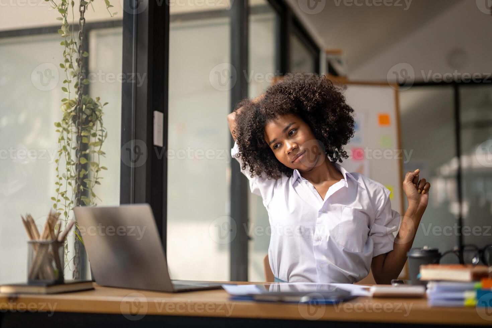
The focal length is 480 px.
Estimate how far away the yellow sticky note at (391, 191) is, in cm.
377.5
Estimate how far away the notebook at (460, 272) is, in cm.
97.7
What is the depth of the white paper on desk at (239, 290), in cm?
103.4
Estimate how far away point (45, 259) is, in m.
1.125
